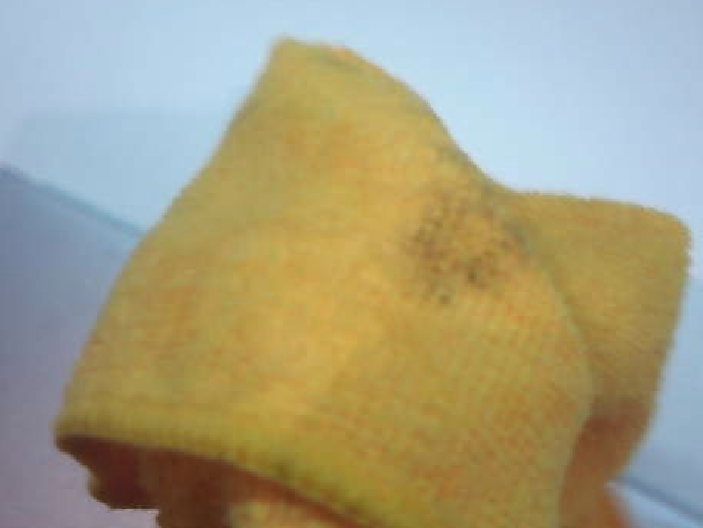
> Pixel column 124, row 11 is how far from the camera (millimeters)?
295
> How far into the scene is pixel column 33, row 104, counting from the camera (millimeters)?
282
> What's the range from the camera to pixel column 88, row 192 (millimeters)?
263
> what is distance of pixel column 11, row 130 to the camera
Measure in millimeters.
279
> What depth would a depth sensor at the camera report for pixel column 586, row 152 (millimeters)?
242
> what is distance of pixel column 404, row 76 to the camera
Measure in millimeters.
265
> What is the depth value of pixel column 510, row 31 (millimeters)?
266
